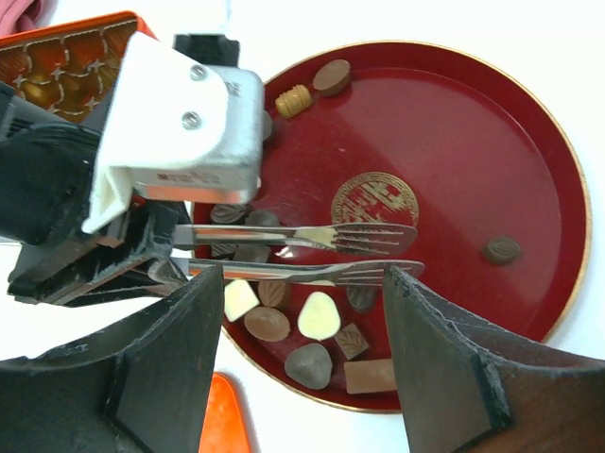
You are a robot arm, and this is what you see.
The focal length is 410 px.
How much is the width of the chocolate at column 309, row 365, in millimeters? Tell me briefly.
34 mm
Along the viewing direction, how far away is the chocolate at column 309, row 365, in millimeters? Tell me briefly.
About 294 mm.
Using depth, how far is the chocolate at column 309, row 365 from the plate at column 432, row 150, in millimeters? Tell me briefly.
About 200 mm, straight-line.
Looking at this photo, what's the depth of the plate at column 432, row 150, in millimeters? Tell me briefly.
Looks like 342 mm.
